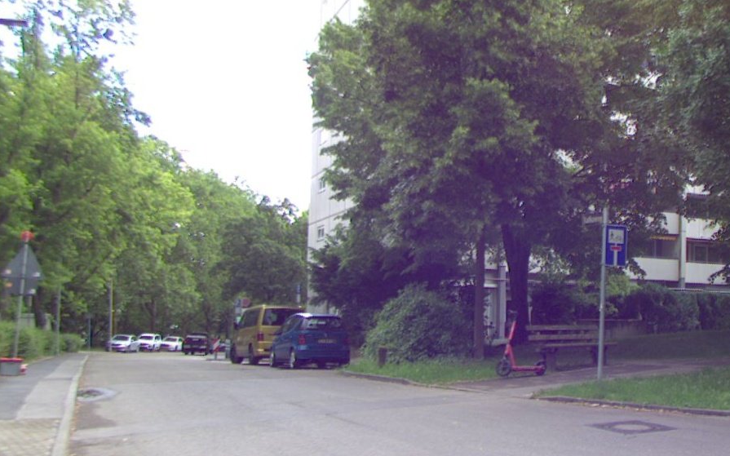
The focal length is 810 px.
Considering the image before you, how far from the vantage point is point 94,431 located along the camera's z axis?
957cm

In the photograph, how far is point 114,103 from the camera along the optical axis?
4619 cm

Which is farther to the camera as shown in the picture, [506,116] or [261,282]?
[261,282]

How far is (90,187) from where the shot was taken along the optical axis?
113 feet

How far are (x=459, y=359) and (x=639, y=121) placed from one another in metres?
10.6

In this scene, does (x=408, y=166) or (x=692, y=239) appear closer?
(x=408, y=166)

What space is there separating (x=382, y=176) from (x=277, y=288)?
4819cm

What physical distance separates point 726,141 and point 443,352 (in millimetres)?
9805

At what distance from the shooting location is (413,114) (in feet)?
57.2

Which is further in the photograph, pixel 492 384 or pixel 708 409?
pixel 492 384

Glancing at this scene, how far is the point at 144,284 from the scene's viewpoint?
75772 millimetres

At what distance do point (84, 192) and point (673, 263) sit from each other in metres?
30.7

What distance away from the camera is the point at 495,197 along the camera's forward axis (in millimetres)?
16776

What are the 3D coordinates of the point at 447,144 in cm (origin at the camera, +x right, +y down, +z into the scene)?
(177, -167, 1707)

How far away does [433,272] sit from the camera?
29545mm

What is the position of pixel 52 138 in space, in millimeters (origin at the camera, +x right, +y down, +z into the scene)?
(-12507, -3434, 35206)

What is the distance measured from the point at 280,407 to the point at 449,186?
6534 millimetres

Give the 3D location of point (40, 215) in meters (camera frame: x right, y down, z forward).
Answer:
(-12.73, -0.40, 34.31)

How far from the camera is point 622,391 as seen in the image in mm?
11719

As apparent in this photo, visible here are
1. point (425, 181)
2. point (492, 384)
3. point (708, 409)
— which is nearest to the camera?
point (708, 409)

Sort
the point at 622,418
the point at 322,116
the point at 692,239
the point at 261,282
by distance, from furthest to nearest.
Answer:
the point at 261,282, the point at 692,239, the point at 322,116, the point at 622,418

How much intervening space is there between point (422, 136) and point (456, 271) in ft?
44.8

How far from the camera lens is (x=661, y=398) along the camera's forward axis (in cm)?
1085
